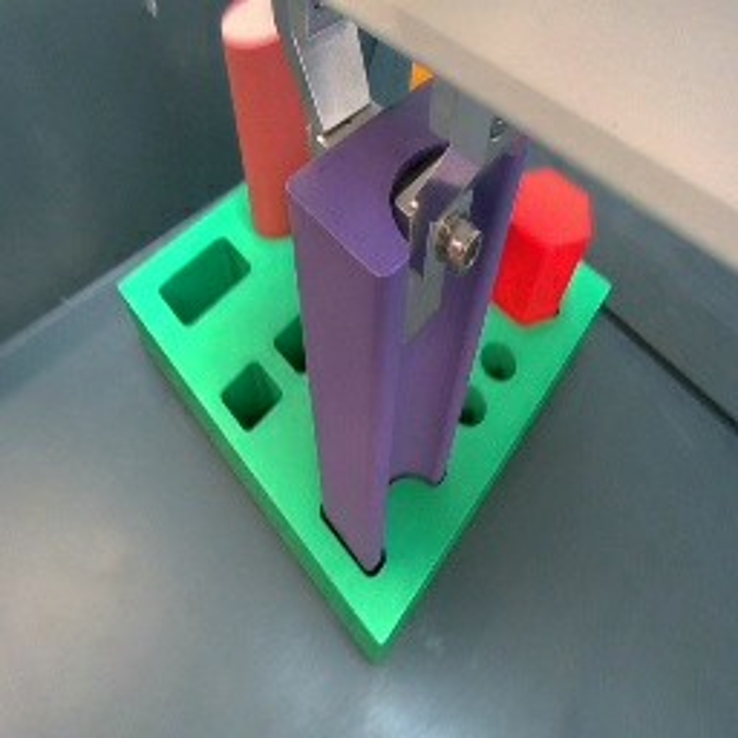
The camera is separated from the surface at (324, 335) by 14 centimetres.
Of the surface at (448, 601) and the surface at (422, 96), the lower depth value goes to the surface at (422, 96).
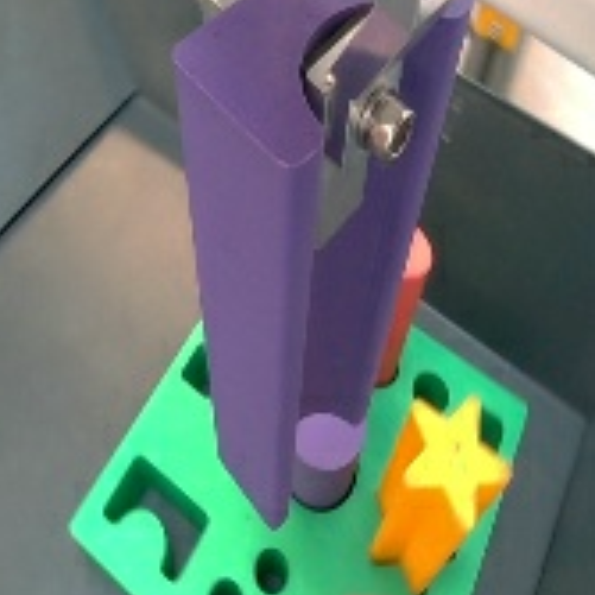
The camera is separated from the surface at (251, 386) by 18 centimetres.
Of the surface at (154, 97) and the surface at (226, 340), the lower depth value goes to the surface at (226, 340).
